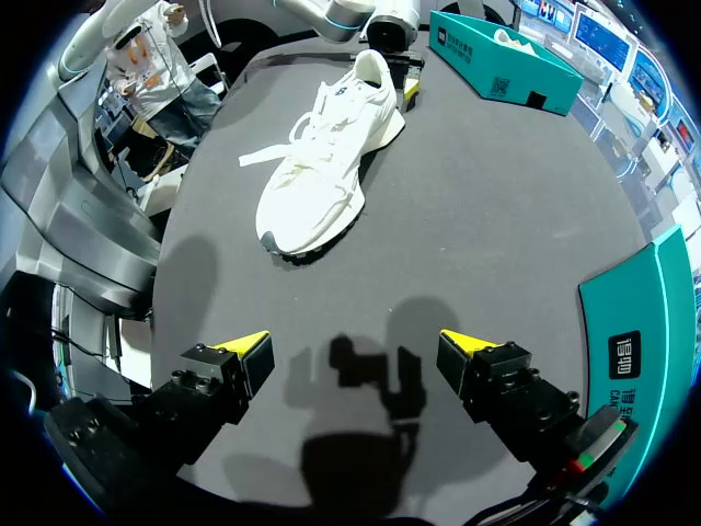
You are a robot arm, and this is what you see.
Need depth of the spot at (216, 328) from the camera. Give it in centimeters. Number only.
23
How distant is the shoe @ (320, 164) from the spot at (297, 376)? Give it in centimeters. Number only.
22
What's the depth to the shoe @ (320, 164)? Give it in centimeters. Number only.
23
